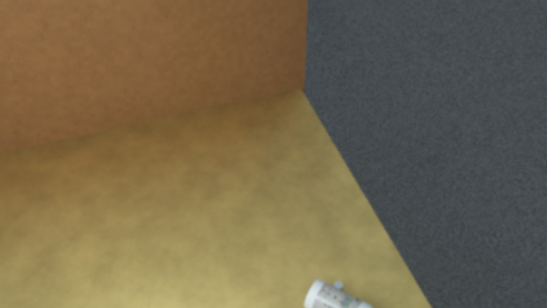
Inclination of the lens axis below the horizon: 45 degrees
